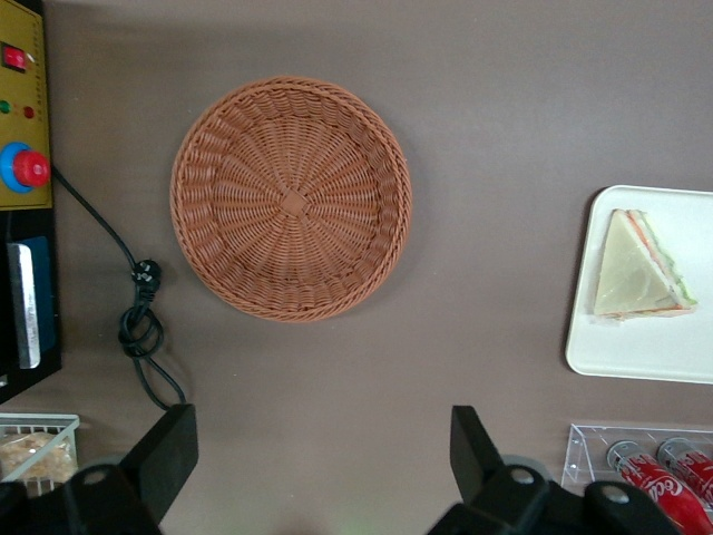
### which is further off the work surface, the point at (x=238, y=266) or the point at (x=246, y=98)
The one that's higher is the point at (x=246, y=98).

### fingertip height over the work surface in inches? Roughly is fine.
The tool tip's height over the work surface is 17 in.

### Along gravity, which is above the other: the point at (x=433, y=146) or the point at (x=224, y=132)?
The one that's higher is the point at (x=224, y=132).

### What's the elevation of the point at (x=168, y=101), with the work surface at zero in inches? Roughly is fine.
The point at (x=168, y=101) is 0 in above the work surface.

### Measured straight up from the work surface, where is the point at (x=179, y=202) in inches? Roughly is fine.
The point at (x=179, y=202) is 2 in above the work surface.

